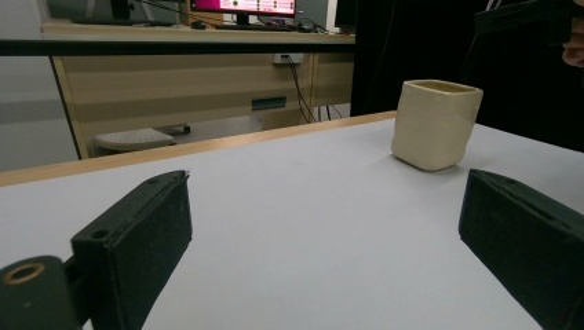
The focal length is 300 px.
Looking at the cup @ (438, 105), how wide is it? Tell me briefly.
Something like 9.6 centimetres.
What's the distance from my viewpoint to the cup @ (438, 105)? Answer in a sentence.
That's 36.1 centimetres.
